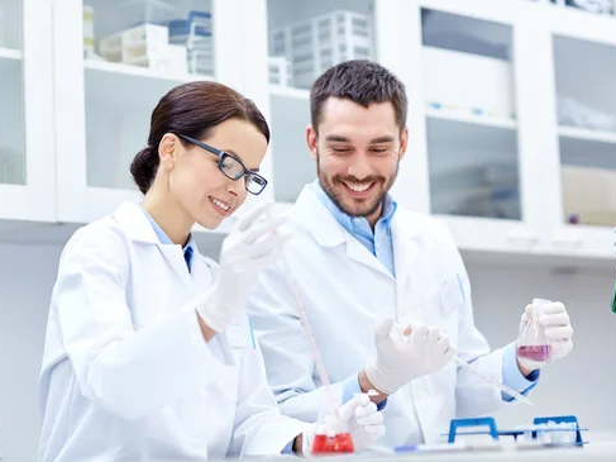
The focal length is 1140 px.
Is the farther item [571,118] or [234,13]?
[571,118]

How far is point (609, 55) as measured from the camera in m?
3.50

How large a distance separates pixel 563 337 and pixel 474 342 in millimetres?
458

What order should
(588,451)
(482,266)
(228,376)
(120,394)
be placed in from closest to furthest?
(588,451) → (120,394) → (228,376) → (482,266)

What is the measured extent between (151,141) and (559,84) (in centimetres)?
171

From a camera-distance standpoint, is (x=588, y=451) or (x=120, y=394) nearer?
(x=588, y=451)

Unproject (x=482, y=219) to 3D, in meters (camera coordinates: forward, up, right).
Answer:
(3.14, 0.03, 0.48)

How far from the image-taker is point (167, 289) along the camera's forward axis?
1.91m

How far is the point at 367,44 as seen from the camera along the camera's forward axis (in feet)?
9.85

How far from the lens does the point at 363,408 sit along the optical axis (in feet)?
5.62

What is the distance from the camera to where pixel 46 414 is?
186 centimetres

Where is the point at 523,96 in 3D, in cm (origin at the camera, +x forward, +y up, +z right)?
(327, 39, 62)

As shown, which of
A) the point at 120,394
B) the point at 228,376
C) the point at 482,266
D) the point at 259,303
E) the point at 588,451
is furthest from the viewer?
the point at 482,266

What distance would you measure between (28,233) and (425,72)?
1.17 m

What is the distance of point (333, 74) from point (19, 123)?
684 millimetres

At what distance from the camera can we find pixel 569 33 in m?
3.41

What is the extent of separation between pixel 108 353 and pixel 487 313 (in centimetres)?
215

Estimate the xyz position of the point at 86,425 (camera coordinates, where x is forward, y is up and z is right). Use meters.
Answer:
(1.78, -0.30, -0.34)

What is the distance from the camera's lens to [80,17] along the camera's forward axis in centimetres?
251

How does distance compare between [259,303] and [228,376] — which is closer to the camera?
[228,376]

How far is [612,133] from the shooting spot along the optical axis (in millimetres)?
3484

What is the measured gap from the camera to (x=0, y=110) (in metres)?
2.42

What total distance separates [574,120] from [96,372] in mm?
2161
